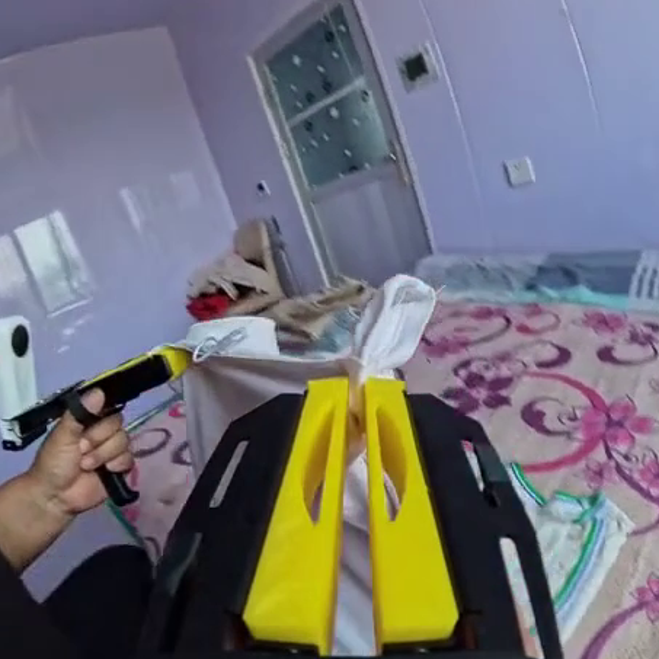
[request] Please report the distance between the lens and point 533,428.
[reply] 24.1 inches.
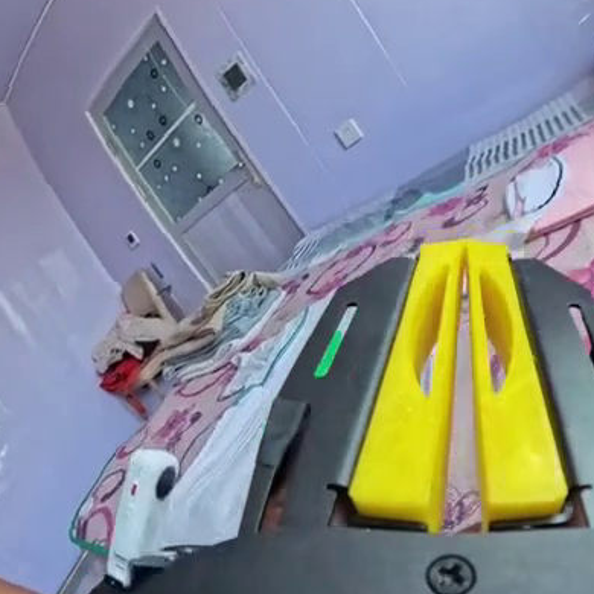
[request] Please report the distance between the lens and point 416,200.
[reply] 56.9 inches.
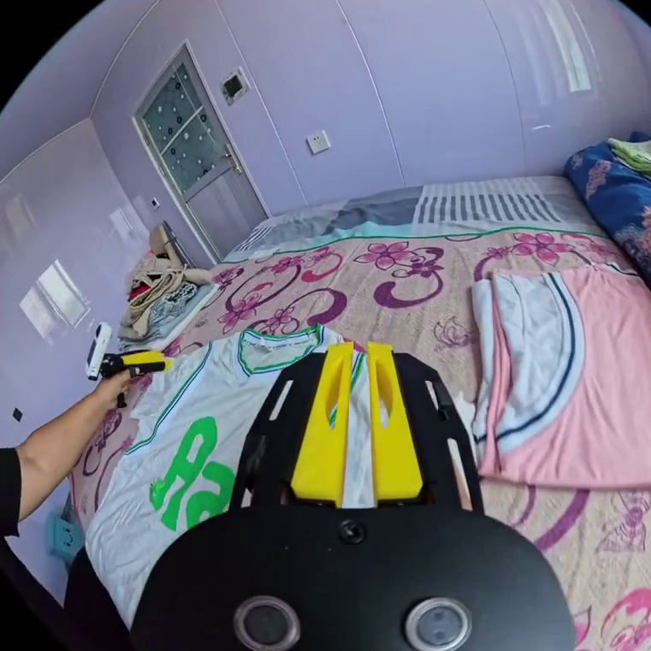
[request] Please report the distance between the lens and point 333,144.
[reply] 40.8 inches.
